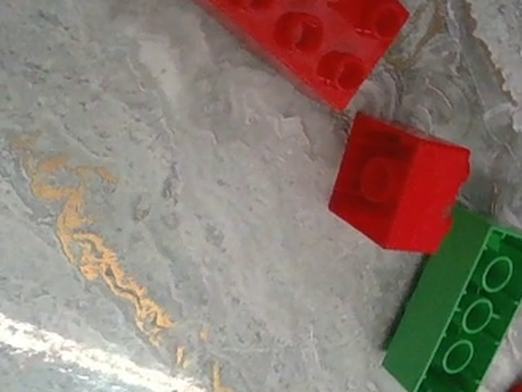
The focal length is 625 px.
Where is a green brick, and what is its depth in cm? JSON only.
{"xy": [464, 302], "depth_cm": 21.1}
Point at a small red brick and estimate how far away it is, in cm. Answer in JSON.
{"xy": [397, 183], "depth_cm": 16.9}
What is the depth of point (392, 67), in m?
0.189
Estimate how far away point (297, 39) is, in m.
0.151
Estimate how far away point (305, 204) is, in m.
0.192
